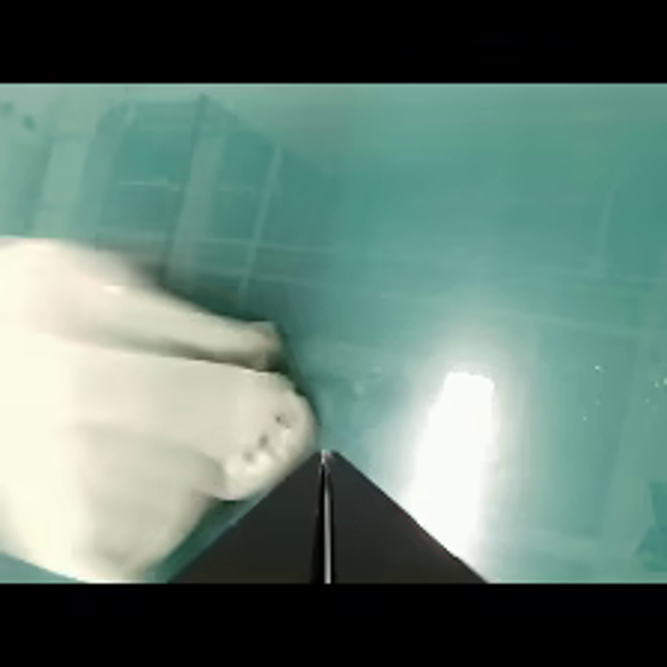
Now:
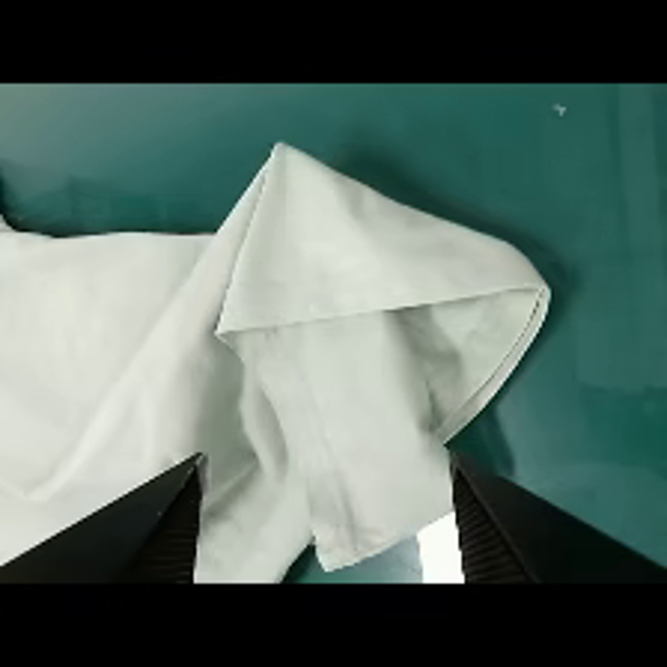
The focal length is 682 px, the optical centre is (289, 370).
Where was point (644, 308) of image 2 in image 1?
out of view
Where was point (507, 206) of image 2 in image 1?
out of view
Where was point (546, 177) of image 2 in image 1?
out of view
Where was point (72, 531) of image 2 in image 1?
on the gripper
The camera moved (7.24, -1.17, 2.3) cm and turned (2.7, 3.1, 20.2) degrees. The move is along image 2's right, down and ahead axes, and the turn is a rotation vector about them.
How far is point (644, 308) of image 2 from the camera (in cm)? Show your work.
Match in image 1: out of view, so can't triangulate
Depth ≈ 31.5 cm
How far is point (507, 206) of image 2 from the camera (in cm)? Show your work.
Match in image 1: out of view, so can't triangulate
Depth ≈ 34.5 cm
